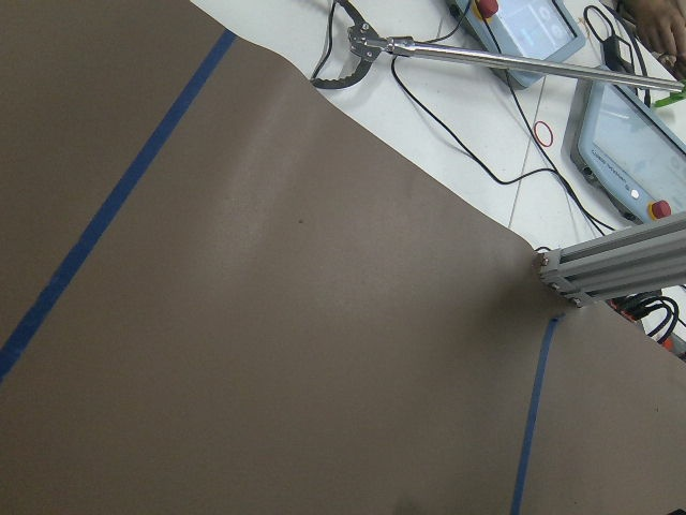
Prompt: Check the photo: how much farther is point (309, 63) than point (38, 132)?
Response: 9.9 inches.

Prompt: Which is further off, point (276, 285) or point (53, 400)?
Response: Point (276, 285).

Prompt: How far does point (232, 229) sit from point (309, 63)?
Response: 11.4 inches.

Prompt: Find the depth of point (26, 107).
Response: 12.6 inches.

